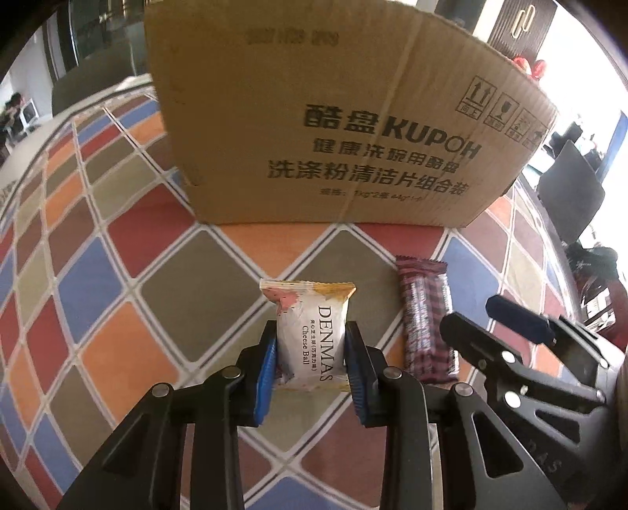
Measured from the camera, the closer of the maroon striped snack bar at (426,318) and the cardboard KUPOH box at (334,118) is the cardboard KUPOH box.
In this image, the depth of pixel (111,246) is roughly 0.145 meters.
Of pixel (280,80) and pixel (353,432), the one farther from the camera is pixel (353,432).
